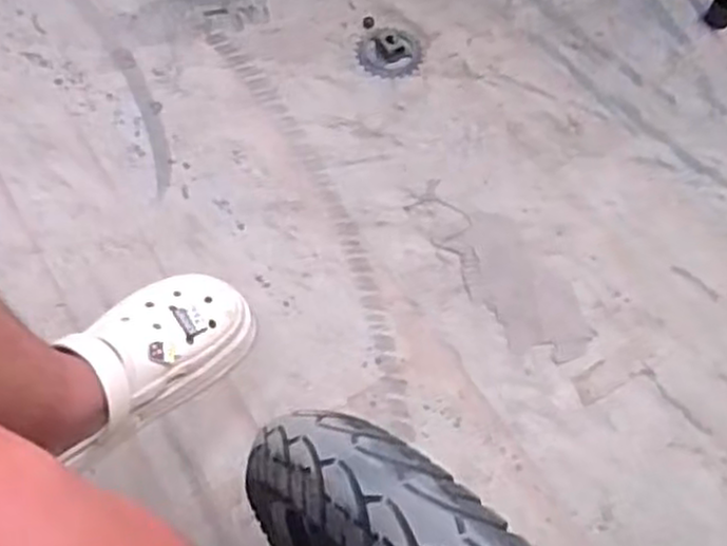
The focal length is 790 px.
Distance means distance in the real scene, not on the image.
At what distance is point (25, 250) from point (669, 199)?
724mm

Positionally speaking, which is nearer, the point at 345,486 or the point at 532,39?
the point at 345,486

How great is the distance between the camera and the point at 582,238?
2.962 ft

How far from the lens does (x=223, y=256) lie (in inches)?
33.82

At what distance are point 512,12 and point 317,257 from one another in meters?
0.466

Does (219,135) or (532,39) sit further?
(532,39)

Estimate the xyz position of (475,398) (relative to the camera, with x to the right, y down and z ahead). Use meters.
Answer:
(0.111, 0.124, 0.801)

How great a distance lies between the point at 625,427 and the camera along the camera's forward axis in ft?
2.627

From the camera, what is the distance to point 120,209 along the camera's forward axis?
875 millimetres

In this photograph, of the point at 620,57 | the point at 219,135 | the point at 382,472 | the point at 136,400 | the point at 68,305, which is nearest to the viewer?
the point at 382,472

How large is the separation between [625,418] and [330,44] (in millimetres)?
569

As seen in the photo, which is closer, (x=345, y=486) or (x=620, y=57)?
(x=345, y=486)

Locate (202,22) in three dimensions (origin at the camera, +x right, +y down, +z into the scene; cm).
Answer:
(-21.0, -32.5, 101.2)

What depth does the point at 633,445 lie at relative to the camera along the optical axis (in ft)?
2.602

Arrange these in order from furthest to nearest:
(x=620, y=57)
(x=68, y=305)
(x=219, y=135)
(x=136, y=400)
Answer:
(x=620, y=57)
(x=219, y=135)
(x=68, y=305)
(x=136, y=400)

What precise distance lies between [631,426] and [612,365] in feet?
0.206

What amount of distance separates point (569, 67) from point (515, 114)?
121 mm

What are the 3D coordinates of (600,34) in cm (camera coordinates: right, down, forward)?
(31.5, -31.8, 105.8)

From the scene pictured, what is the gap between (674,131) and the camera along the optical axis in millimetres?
974

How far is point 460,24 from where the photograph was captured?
105.1 cm

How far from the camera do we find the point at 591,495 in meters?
0.768

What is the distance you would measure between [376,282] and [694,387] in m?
0.339

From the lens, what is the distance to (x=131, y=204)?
2.881ft
